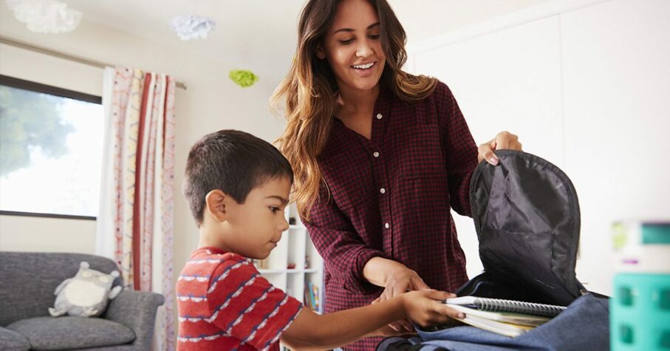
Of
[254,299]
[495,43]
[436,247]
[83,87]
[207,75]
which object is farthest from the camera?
[207,75]

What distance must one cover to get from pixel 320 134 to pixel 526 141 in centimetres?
227

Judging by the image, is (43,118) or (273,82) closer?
(43,118)

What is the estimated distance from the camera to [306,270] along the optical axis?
5379mm

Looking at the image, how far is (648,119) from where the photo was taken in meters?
2.77

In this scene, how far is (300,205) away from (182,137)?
3767mm

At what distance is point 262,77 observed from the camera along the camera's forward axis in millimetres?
5527

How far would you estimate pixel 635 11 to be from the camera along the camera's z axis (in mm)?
2867

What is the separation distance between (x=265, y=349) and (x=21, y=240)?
143 inches

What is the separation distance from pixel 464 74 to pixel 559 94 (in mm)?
685

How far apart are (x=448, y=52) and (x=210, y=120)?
2.50 m

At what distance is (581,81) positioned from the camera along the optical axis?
3.03m

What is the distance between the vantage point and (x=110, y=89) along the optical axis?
4.23 meters

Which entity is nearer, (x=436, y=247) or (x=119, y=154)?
(x=436, y=247)

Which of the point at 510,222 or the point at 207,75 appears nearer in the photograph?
the point at 510,222

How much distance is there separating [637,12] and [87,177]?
407cm

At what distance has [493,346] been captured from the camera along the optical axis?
25.2 inches

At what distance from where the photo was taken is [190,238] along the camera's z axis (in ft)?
15.8

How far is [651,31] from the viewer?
2814 millimetres

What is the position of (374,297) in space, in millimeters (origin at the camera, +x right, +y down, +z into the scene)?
(94, 287, 1213)

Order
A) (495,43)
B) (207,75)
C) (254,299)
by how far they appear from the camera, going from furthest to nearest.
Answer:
(207,75) > (495,43) > (254,299)

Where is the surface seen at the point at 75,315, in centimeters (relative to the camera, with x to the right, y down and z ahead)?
(-166, 90, 329)

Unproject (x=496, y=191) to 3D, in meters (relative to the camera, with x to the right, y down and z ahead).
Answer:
(0.28, 0.03, 0.90)
